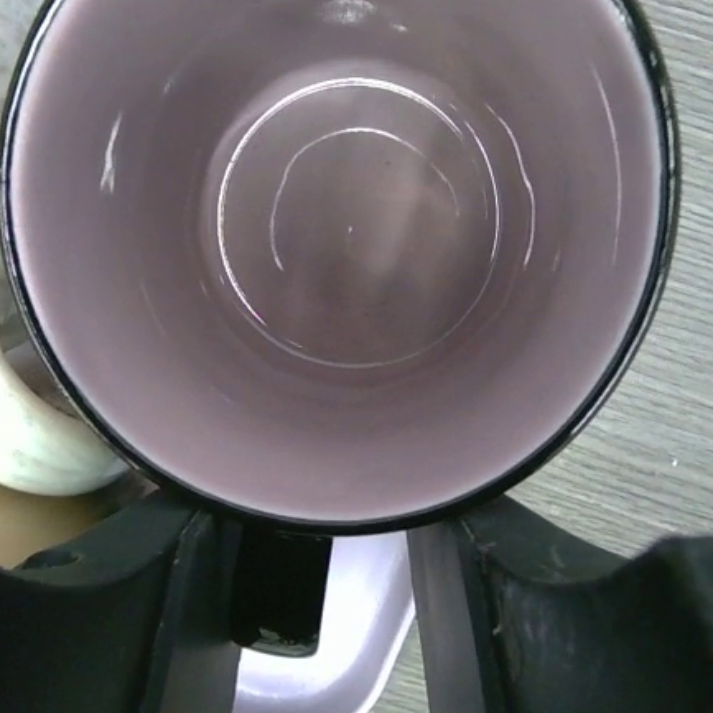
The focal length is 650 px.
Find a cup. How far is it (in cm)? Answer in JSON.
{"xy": [336, 213], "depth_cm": 14.0}
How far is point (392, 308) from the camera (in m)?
0.14
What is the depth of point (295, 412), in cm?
11.1
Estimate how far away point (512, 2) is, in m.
0.09
